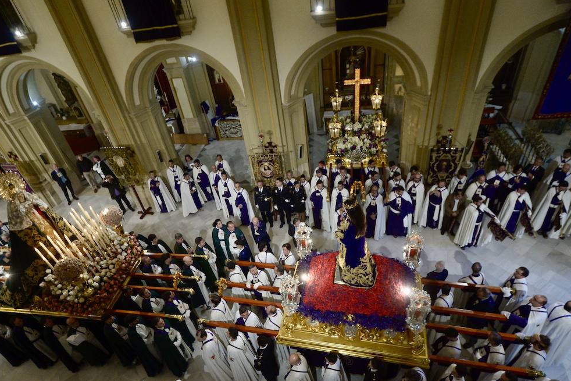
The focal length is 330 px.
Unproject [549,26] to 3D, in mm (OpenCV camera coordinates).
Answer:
(6065, -3748, 7940)

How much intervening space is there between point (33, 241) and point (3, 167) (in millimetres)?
6634

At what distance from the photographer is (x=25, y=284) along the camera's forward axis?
20.8ft

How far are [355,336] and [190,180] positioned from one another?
7336mm

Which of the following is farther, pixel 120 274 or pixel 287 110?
pixel 287 110

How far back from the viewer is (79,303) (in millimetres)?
6187

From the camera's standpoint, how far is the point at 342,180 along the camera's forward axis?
30.4 ft

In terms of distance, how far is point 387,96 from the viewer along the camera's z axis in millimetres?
16821

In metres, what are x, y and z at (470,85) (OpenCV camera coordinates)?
(4.63, -2.62, 8.55)

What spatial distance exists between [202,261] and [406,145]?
7.00 meters

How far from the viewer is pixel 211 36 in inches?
364

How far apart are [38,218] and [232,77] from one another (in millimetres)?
5970

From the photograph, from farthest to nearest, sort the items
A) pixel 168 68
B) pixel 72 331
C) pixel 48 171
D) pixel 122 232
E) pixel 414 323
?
pixel 168 68
pixel 48 171
pixel 122 232
pixel 72 331
pixel 414 323

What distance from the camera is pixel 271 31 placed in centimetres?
897

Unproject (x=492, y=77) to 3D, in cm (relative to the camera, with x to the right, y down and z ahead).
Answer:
(524, -283, 865)

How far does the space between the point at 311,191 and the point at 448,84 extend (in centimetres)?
448

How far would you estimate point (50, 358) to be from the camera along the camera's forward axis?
7.03 m

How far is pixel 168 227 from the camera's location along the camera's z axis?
10828 millimetres

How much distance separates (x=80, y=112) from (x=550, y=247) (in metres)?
22.8

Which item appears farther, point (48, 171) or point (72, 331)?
point (48, 171)

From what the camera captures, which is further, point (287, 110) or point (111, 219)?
point (287, 110)

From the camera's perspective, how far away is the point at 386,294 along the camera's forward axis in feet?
18.9

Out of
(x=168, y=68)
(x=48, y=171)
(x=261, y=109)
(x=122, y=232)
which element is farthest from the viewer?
(x=168, y=68)
